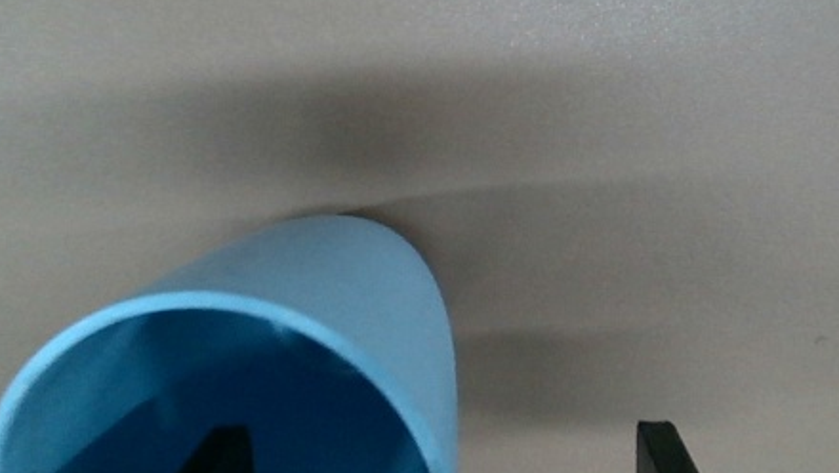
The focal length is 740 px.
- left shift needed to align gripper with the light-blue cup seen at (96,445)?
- Yes
